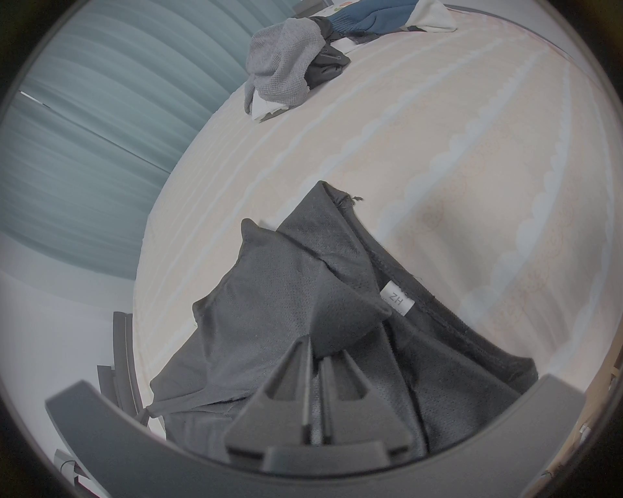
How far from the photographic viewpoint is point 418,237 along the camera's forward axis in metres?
0.096

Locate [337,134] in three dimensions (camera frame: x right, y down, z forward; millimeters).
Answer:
(27, -121, 155)

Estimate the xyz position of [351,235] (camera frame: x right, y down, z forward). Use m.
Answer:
(0.027, -0.009, 0.111)

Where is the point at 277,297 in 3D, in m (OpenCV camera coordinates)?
(-0.028, 0.039, 0.131)

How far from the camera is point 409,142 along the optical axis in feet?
0.369

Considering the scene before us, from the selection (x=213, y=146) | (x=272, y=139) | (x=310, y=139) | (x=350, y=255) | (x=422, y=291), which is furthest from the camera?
(x=213, y=146)

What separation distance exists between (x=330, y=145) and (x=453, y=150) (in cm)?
11.3

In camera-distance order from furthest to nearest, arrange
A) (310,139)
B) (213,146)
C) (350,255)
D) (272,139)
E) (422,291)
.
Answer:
(213,146) → (272,139) → (310,139) → (350,255) → (422,291)

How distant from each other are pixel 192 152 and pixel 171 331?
2.582 ft

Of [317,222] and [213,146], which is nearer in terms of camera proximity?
[317,222]

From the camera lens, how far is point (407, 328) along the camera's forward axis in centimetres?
8.0

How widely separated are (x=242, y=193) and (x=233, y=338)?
0.580ft

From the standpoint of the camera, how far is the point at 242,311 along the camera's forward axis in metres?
0.141

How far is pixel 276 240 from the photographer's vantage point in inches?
5.49

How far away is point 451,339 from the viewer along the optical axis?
67 millimetres

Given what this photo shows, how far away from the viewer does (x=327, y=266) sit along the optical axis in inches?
4.45

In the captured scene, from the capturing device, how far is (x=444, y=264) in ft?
0.276

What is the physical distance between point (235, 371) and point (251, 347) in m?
0.038

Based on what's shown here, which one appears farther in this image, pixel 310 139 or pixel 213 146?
pixel 213 146

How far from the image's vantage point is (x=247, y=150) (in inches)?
9.78

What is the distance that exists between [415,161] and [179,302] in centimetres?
37.9

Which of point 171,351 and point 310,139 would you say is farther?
point 171,351

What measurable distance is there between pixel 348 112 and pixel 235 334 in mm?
263
